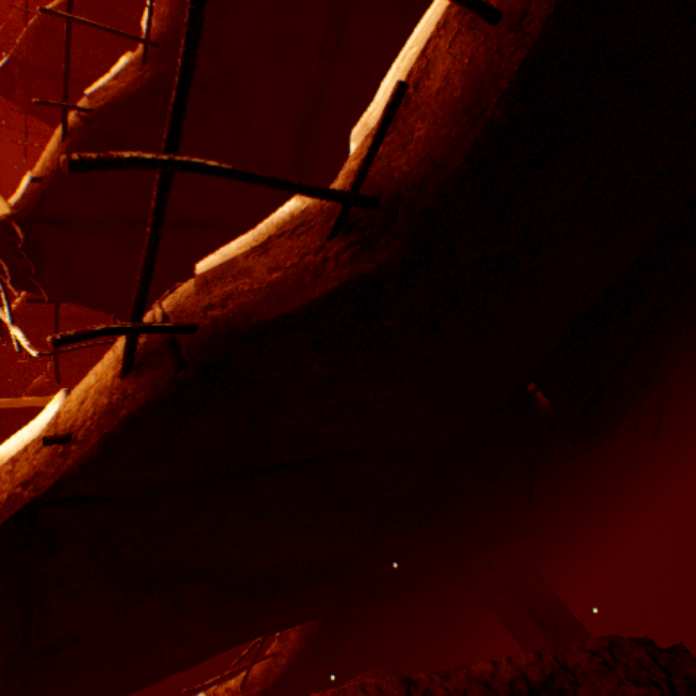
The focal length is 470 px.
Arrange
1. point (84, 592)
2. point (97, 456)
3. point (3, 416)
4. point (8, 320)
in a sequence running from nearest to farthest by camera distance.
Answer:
point (97, 456), point (84, 592), point (8, 320), point (3, 416)

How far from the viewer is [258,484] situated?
2.26 m

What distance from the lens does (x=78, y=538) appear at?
193 cm

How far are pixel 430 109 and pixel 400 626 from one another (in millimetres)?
6342

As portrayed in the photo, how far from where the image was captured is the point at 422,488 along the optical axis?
3534 mm

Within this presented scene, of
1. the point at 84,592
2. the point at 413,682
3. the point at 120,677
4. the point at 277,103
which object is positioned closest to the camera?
the point at 413,682

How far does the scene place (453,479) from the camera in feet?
11.1

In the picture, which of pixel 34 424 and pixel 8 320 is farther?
pixel 8 320

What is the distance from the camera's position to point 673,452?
26.1ft

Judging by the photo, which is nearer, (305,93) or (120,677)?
(120,677)

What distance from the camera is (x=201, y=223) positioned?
15.0ft

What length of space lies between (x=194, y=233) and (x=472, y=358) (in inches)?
131

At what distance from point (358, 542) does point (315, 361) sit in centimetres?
259

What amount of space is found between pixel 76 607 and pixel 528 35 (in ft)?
10.4

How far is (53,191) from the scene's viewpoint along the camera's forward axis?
340 cm

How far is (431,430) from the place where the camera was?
8.77 ft

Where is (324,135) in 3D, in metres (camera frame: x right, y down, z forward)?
(-0.26, -2.22, 4.97)

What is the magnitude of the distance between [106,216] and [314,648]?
4531 mm

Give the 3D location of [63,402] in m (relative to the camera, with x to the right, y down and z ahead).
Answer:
(-1.08, 0.21, 1.74)

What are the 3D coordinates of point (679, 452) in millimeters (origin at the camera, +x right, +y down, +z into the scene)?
(5629, 1790, 8183)

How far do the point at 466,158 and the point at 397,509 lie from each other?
297 cm

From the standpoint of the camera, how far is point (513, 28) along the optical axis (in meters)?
1.17

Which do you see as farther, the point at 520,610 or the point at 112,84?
the point at 520,610
